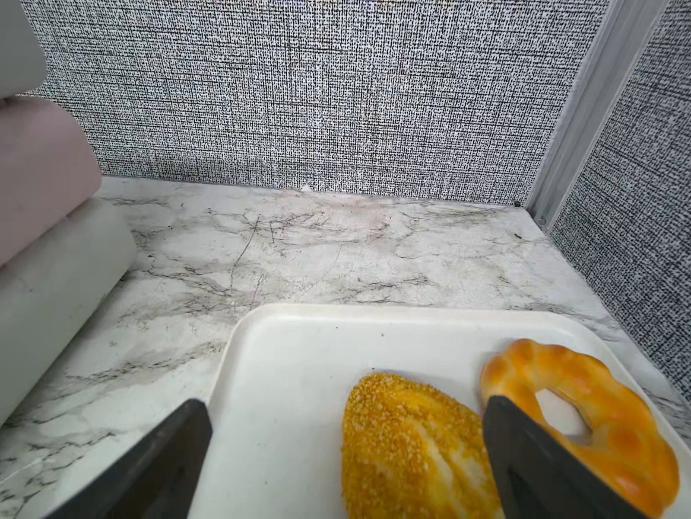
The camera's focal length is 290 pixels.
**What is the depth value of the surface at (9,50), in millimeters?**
173

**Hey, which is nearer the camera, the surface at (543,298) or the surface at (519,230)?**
surface at (543,298)

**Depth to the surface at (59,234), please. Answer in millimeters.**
225

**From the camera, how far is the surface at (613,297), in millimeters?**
367

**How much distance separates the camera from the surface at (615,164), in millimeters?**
379

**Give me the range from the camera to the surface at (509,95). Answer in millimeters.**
376

